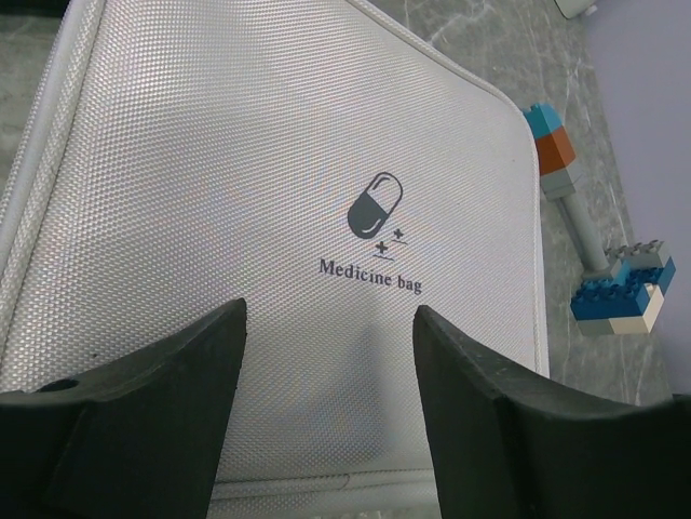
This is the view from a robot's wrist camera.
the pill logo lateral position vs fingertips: right: 1.9 cm
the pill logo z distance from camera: 18.6 cm
